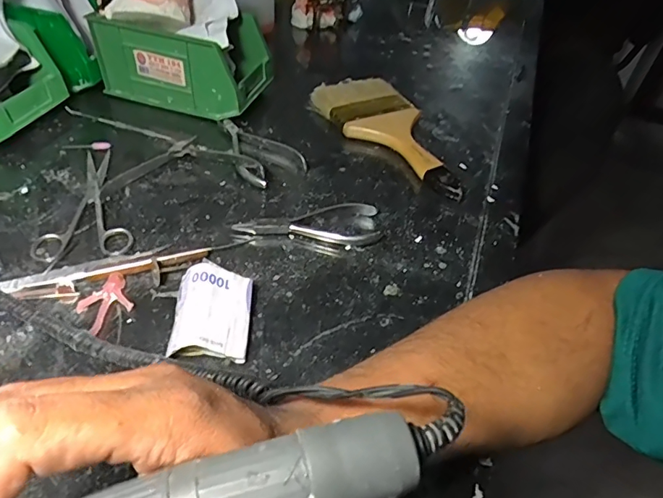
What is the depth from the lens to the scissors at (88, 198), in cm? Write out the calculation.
Edge pixels: (109, 147), (109, 256)
Actual span across the line of sight: about 9.5 cm
Span in pixels = 256 - 147 = 109 px
Focal length: about 470 px
Distance from the camera = focal length * actual span / span in pixels = 470 * 9.5 / 109 = 41.0 cm
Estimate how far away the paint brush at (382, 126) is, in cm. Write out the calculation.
Edge pixels: (309, 96), (463, 190)
Actual span across the line of sight: about 19.9 cm
Span in pixels = sqrt((463 - 309)^2 + (190 - 96)^2) = 180 px
Distance from the camera = focal length * actual span / span in pixels = 470 * 19.9 / 180 = 52.0 cm
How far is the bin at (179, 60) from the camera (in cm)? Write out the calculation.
Edge pixels: (98, 65), (273, 63)
Actual span across the line of sight: about 19.9 cm
Span in pixels = sqrt((273 - 98)^2 + (65 - 63)^2) = 175 px
Distance from the camera = focal length * actual span / span in pixels = 470 * 19.9 / 175 = 53.4 cm
